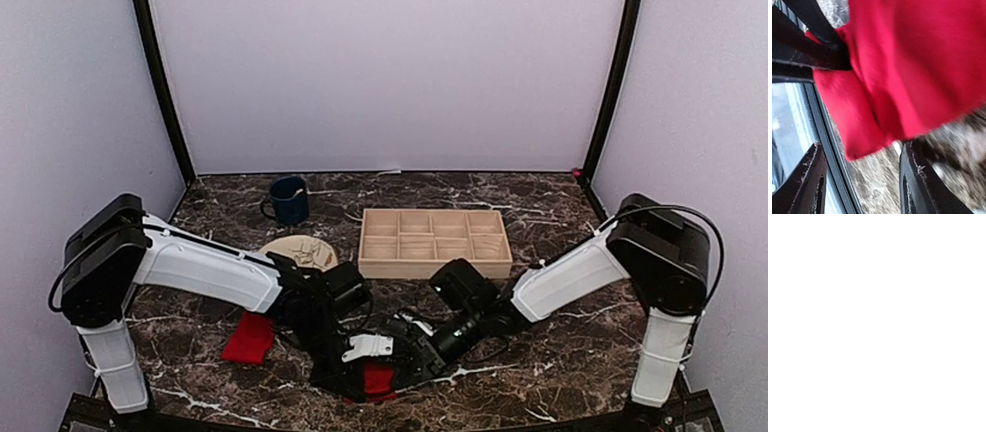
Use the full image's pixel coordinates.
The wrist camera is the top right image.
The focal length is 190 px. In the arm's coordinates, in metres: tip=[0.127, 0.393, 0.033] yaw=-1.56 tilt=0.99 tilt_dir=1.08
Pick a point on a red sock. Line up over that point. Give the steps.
Red sock: at (922, 46)
Going straight down, the gripper lands at: (891, 142)
Error right in the image ≈ 0.012 m
Error up in the image ≈ 0.046 m
Image right, in the arm's axes = (cos(yaw), sin(yaw)) = (cos(-1.56), sin(-1.56)) = (0.011, -1.000)
Image up, in the arm's axes = (-sin(yaw), cos(yaw)) = (1.000, 0.011)
Move = error right * image right + error up * image up = 0.012 * (0.011, -1.000) + 0.046 * (1.000, 0.011) = (0.046, -0.011) m
Goal = tip + move = (0.127, 0.393) + (0.046, -0.011) = (0.173, 0.382) m
Length of the move = sqrt(0.046^2 + (-0.011)^2) = 0.047 m
Lined up before moving (within 0.02 m)? 0.047 >= 0.02, so no
